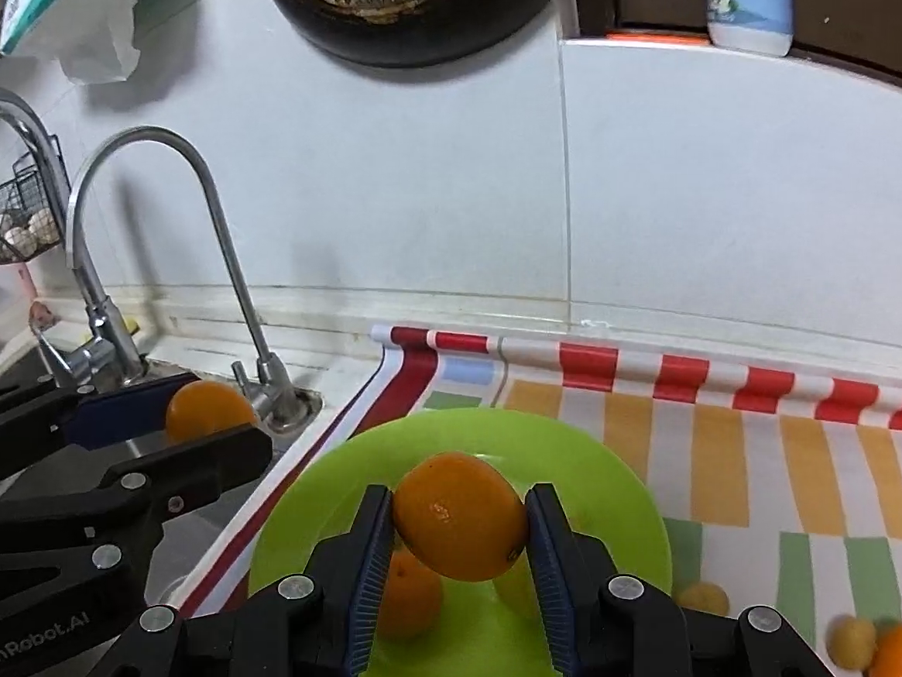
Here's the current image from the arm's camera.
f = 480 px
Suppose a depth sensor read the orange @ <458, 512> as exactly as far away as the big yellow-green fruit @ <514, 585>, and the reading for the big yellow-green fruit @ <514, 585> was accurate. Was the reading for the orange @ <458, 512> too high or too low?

too high

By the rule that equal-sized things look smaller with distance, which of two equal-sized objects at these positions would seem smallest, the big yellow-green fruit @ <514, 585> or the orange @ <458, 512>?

the big yellow-green fruit

